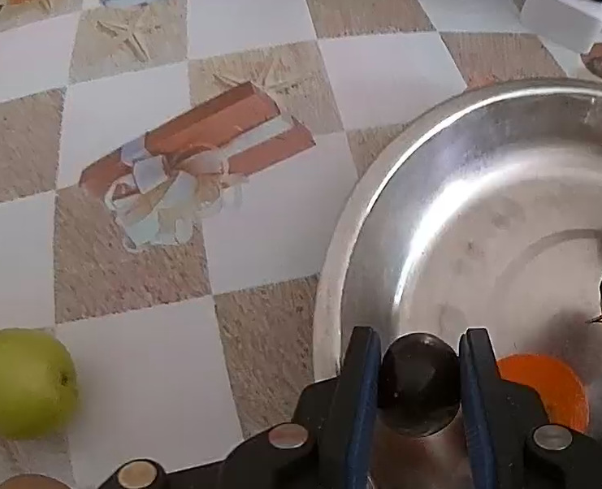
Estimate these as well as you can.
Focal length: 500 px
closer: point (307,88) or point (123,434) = point (123,434)
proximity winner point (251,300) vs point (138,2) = point (251,300)
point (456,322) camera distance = 177 millimeters
